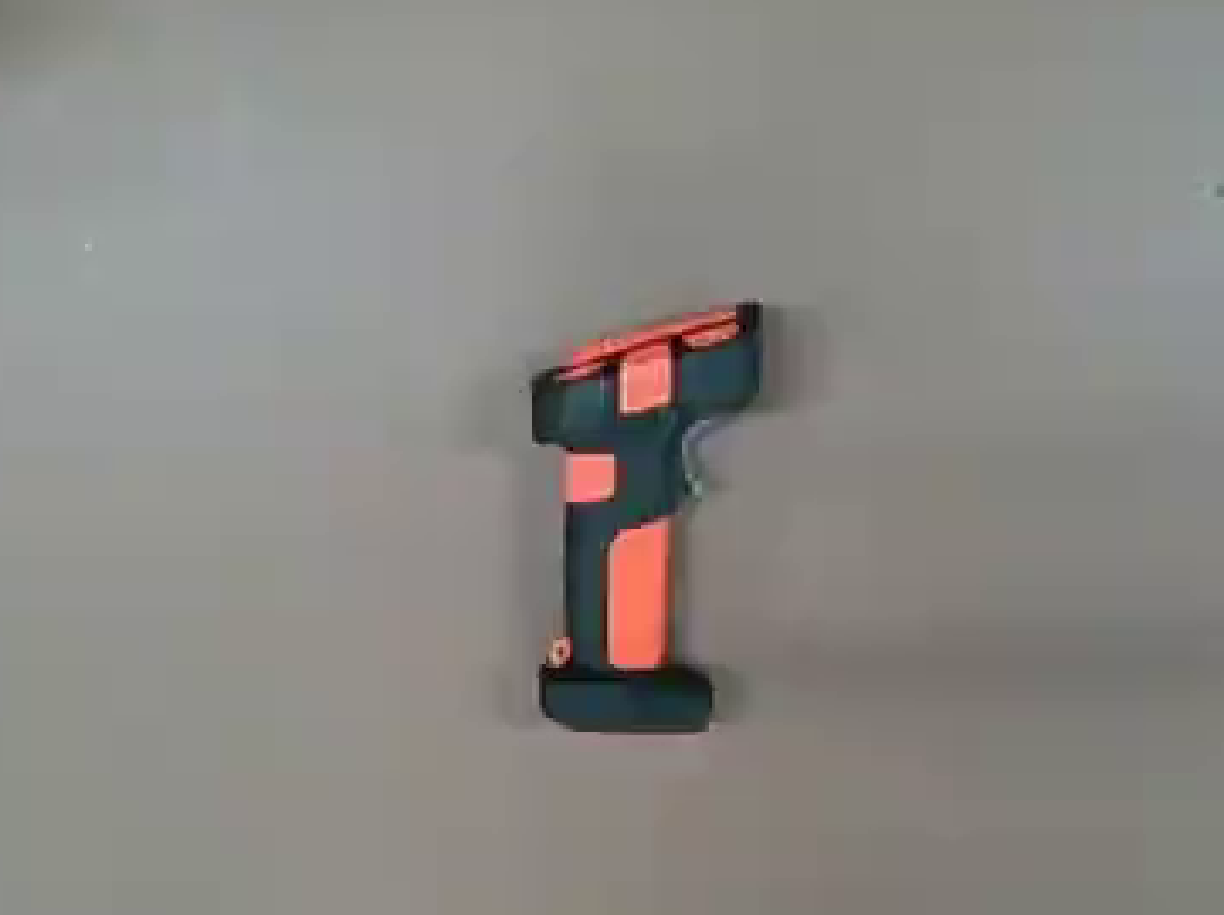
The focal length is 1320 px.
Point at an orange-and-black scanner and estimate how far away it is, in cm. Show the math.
Pixel: (625, 404)
Endpoints: (647, 327), (647, 730)
Size in the image = 730 - 327 = 403 px
Real size ≈ 18.3 cm
Depth = focal length · real size / size in the image = 1320 · 18.3 / 403 = 59.9 cm
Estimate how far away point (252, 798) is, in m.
0.642
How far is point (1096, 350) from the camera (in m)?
0.592
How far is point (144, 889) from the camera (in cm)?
65.1
